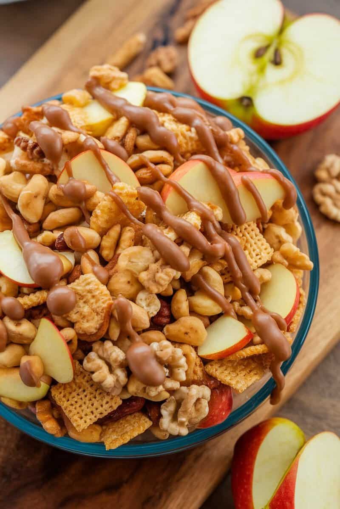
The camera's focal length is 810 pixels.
Q1. Is the gap between the camera and the golden cereal square at (83, 399) smaller than 18 inches?
A1. Yes

Q2. Looking at this photo, what's the depth of the peanut at (33, 198)? Tell me briefly.
A2. Roughly 14 inches from the viewpoint.

Q3. Give me the direct distance from the golden cereal square at (83, 399) to the peanut at (33, 198). Tell me briefly.
A3. Close to 4 inches.

Q4. Report the depth value at point (282, 250). Tell me briefly.
A4. About 15 inches.

Q5. how far away is point (102, 182) from the camera in this shot
Tell me briefly.
A5. Roughly 15 inches.

Q6. What is the direct line distance between point (79, 214) and point (282, 250)? Tell me briefly.
A6. ~4 inches

Q7. Tell me the distance from the viewpoint to point (79, 214). Tell me briefly.
A7. Around 14 inches.

